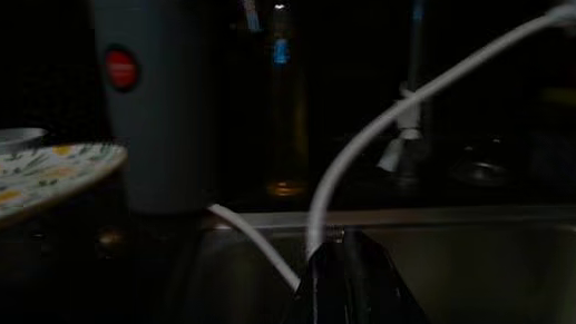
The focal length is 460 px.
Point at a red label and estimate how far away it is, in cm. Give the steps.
Pixel: (121, 67)
Opposite edges: (122, 49), (122, 90)
Size in pixels = 90 - 49 = 41 px
Real size ≈ 3.9 cm
Distance from the camera = focal length · real size / size in pixels = 460 · 3.9 / 41 = 43.8 cm
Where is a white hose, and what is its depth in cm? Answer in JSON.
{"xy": [225, 214], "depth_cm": 51.8}
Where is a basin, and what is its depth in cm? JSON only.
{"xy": [552, 288], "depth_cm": 55.3}
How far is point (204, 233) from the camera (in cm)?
50.7
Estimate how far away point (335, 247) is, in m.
0.091
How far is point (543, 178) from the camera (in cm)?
60.9
